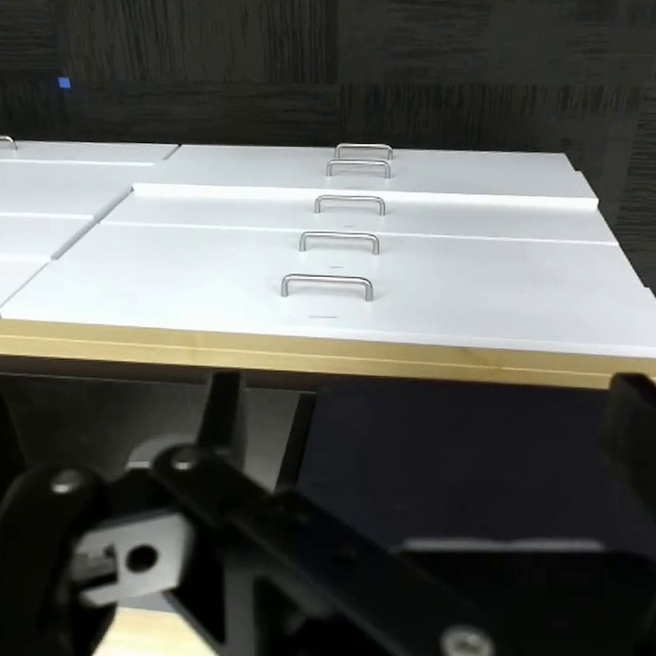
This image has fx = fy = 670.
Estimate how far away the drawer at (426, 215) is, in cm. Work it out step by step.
Real span ≈ 75.3 cm
Edges: (120, 204), (606, 223)
Span in pixels = √((606 − 120)² + (223 − 204)²) = 486 px
Depth = focal length × real span / span in pixels = 670 × 75.3 / 486 = 103.8 cm
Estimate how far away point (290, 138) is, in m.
1.456
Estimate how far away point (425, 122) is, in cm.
139.6
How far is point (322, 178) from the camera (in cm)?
117.6
